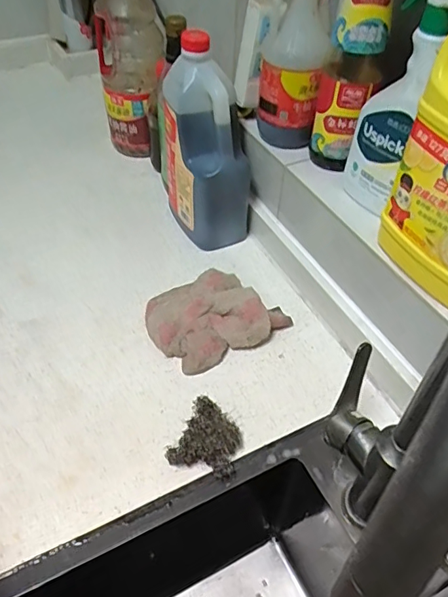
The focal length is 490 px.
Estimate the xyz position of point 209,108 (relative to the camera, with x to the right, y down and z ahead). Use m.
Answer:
(-0.018, -0.241, 0.623)

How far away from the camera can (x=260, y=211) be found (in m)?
0.701

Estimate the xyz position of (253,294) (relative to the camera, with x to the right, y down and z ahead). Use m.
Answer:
(0.037, -0.005, 0.618)

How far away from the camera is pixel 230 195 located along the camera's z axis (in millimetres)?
680

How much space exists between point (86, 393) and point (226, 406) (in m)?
0.160

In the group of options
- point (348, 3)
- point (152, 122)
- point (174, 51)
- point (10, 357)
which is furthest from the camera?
point (152, 122)

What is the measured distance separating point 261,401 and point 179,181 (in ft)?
1.075

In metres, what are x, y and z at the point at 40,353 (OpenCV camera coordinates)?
(-0.222, 0.067, 0.593)

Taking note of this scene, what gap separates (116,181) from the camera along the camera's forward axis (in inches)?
40.23

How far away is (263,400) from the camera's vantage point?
0.558m

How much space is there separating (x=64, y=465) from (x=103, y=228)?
470mm

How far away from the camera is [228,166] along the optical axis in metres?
0.647

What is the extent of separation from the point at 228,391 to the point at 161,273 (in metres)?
0.225

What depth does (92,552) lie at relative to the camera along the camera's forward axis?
1.466 feet

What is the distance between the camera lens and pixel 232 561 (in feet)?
2.053

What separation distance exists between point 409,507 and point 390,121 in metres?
0.460

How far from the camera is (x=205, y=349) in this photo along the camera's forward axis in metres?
0.580

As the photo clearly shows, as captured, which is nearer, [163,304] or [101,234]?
[163,304]

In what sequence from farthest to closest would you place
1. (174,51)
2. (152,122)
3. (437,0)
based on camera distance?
(152,122) > (174,51) > (437,0)

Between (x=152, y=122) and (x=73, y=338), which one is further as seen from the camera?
(x=152, y=122)

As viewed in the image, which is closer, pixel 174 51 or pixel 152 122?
pixel 174 51

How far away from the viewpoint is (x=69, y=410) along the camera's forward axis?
0.545 metres

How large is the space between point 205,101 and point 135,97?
0.303 meters
